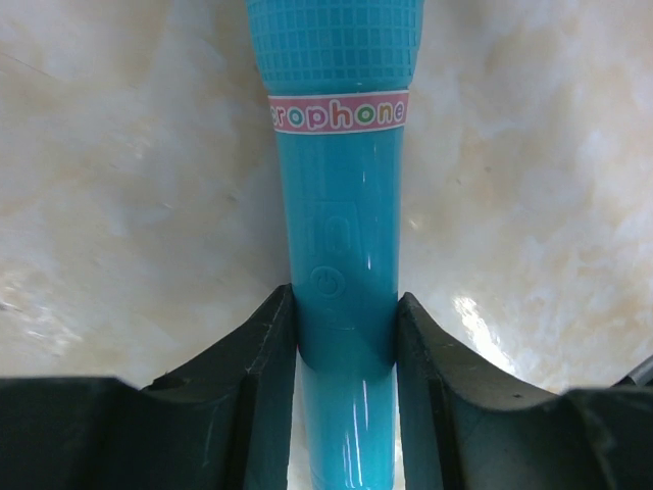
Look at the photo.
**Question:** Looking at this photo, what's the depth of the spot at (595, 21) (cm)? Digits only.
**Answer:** 15.4

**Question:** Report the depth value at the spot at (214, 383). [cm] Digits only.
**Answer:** 7.4

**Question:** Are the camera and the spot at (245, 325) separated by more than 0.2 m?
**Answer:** No.

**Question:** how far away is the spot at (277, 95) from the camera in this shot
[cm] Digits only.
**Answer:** 10.7

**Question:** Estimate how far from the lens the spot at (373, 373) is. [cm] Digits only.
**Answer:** 13.3

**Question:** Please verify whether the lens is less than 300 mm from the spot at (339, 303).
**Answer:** Yes.

